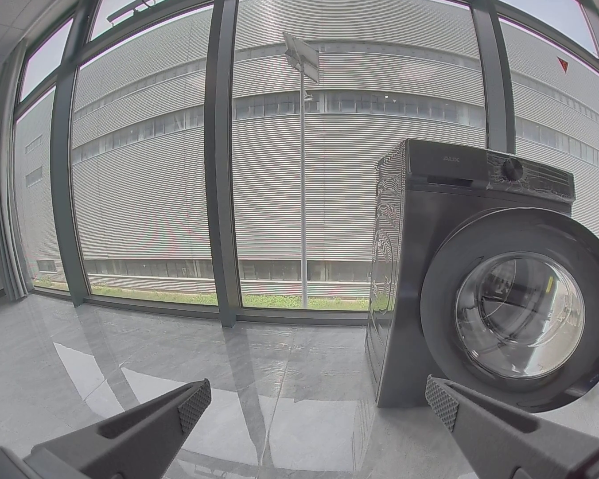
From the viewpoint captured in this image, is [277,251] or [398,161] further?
[277,251]

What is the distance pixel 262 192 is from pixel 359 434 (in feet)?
3.748

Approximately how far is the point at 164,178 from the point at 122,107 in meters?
0.648

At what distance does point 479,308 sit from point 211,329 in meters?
1.250

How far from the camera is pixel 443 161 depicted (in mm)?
466

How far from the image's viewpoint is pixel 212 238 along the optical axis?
112.2 cm

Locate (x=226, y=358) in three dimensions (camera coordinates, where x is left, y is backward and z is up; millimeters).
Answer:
(340, -941, -533)

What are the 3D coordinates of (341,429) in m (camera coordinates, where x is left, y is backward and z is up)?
(-0.126, -0.564, -0.589)

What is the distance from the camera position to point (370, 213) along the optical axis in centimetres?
115.2

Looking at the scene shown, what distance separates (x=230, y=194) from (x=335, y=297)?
80.5 centimetres

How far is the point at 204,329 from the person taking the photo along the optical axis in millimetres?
1177

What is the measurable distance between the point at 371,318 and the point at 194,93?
4.877ft

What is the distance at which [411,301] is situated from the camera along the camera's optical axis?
0.539 meters

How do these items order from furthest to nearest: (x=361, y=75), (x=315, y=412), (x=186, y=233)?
1. (x=186, y=233)
2. (x=361, y=75)
3. (x=315, y=412)

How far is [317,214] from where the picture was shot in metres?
1.194

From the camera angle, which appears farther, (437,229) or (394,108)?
(394,108)

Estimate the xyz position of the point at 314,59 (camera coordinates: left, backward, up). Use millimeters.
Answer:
(-68, -1055, 952)

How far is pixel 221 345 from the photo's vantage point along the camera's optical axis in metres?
1.041

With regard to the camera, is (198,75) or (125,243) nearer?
(198,75)

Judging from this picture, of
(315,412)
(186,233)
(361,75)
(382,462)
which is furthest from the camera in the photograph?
(186,233)

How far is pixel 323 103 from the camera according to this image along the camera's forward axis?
3.603ft

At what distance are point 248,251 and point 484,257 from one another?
3.604ft

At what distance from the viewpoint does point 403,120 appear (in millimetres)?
1055
